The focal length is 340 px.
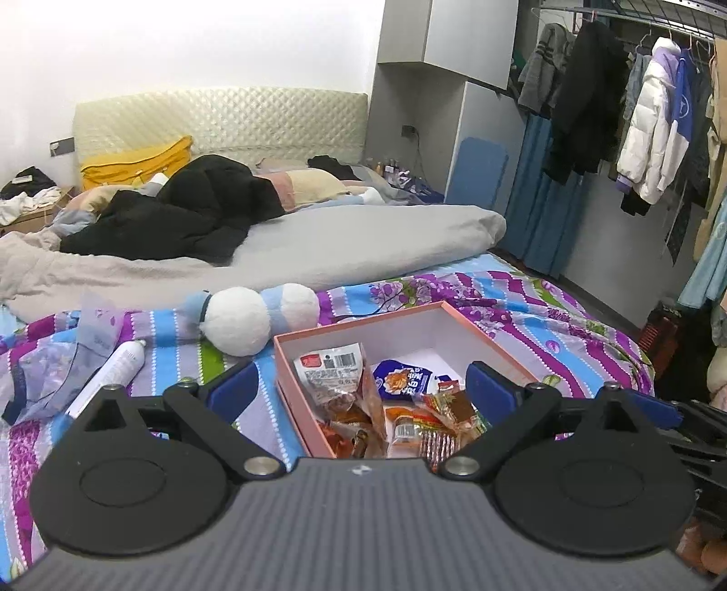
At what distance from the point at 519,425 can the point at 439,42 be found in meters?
2.070

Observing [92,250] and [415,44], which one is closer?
[92,250]

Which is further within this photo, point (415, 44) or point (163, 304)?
point (415, 44)

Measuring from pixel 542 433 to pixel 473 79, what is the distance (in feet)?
7.458

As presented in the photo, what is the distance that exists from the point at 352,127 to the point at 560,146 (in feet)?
4.258

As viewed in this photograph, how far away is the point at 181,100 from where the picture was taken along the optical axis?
1483 mm

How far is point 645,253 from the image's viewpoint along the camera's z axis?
5.528 ft

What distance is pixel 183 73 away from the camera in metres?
1.458

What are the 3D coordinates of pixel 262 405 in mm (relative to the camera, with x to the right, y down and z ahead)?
(-166, 197, 521)

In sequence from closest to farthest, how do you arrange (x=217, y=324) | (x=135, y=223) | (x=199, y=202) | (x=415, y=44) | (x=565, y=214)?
(x=217, y=324) → (x=135, y=223) → (x=199, y=202) → (x=415, y=44) → (x=565, y=214)

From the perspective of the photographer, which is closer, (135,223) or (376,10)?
(135,223)

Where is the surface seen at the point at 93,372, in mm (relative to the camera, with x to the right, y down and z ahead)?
(-463, 148, 432)

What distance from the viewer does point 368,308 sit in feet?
2.605

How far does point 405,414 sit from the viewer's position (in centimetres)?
51.0

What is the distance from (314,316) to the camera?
65.4 cm

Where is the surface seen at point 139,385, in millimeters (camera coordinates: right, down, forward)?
(-404, 180, 498)

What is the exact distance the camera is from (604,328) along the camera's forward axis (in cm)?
79.1

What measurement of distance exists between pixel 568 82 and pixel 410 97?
1259mm

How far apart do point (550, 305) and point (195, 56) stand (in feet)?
6.947

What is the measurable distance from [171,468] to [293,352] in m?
0.498

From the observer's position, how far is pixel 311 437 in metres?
0.404

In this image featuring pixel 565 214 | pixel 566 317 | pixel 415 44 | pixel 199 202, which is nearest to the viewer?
pixel 566 317

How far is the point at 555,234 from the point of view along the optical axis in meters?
2.257
